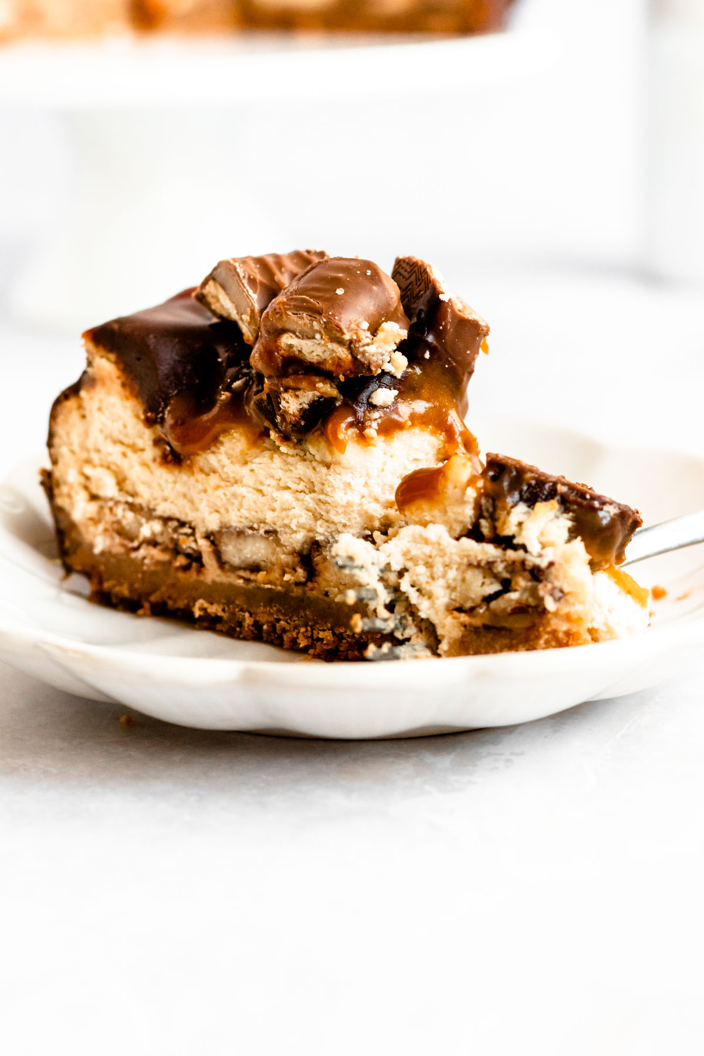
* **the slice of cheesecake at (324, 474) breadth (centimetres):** 7.6
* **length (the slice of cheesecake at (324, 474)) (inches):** 4.5
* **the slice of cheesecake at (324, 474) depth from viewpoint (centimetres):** 37.4
